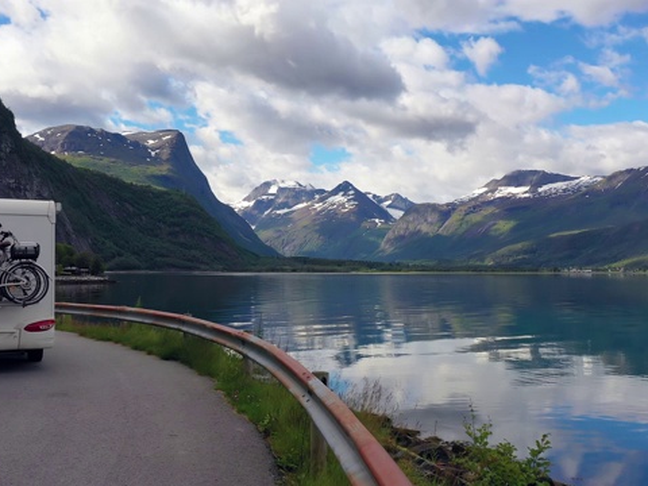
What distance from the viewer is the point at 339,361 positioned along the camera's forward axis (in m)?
33.9

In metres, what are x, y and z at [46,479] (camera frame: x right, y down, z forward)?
(-3.03, 2.59, 7.03)

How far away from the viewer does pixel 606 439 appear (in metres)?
20.1

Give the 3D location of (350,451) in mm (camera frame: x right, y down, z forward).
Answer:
(240, 1917, 5987)

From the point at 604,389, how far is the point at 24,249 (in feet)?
81.3

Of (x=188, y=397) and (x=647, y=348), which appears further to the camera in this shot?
(x=647, y=348)

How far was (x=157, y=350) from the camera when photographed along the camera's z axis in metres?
17.5

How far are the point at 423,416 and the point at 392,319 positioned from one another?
4114 centimetres

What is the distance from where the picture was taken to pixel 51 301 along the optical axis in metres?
14.0

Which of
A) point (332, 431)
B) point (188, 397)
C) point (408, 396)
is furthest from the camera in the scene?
point (408, 396)

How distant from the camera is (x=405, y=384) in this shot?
27.8 metres

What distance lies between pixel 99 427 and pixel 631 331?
53.1 metres

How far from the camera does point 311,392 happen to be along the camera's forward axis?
8038mm

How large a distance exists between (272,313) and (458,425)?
149ft

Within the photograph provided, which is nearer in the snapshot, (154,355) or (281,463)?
(281,463)

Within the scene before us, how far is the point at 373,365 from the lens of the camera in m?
32.9

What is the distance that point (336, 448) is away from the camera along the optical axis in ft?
20.4

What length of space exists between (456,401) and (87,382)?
615 inches

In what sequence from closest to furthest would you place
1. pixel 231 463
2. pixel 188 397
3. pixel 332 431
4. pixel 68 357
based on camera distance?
pixel 332 431
pixel 231 463
pixel 188 397
pixel 68 357

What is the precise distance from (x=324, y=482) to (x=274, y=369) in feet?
14.3

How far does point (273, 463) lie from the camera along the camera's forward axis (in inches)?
318

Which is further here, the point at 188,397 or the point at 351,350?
the point at 351,350

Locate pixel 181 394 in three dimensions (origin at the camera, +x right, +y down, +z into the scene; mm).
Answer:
(-2627, 2801, 11915)
